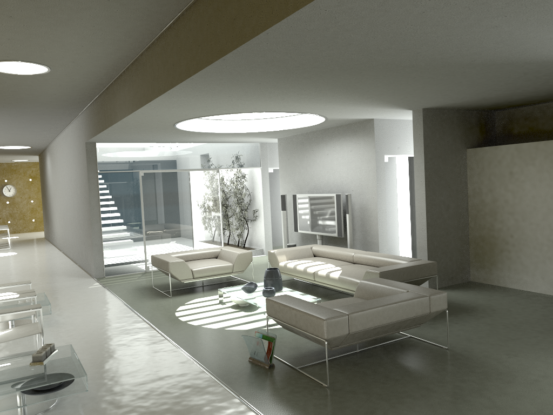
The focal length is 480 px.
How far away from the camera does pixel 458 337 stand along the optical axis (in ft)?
16.5

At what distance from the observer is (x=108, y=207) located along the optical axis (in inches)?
380

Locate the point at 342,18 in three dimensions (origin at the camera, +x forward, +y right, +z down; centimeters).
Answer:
(296, 41, -117)

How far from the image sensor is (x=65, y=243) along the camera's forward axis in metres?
13.5

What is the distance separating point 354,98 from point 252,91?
1.46 m

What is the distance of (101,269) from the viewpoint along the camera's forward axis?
31.5ft

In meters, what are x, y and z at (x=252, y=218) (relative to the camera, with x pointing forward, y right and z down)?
(11.97, -0.60, 0.26)

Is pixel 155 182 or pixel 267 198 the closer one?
pixel 155 182

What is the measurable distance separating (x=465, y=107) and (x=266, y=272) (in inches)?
151

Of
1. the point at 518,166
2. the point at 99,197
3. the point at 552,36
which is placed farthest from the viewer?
the point at 99,197

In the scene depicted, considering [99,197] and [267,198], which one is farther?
[267,198]

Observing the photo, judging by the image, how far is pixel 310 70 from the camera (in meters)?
4.29

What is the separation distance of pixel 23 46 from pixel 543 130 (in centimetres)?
707

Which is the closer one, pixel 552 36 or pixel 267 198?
pixel 552 36

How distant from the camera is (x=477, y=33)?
11.2 ft

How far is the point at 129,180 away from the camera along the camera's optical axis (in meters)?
9.85

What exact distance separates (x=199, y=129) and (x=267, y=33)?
5516mm

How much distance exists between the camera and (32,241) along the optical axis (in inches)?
710

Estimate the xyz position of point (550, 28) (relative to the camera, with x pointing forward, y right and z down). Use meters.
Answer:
(3.39, 1.94, -1.26)

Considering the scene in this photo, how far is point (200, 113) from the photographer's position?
6.49 meters

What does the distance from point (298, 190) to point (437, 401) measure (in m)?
6.73

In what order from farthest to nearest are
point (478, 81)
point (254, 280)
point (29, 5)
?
point (254, 280) → point (478, 81) → point (29, 5)

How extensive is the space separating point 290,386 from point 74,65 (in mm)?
4617
